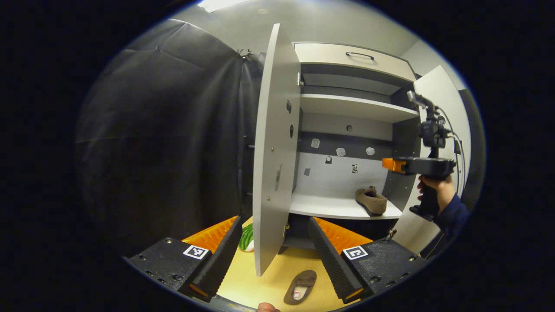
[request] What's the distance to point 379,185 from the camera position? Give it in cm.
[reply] approximately 55.0 cm
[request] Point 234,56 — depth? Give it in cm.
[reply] approximately 69.9 cm
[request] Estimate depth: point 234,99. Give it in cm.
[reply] approximately 79.6 cm
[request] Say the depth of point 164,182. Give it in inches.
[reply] approximately 16.1 in
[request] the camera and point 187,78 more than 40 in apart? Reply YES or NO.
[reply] NO
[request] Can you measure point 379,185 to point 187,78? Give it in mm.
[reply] approximately 1065 mm
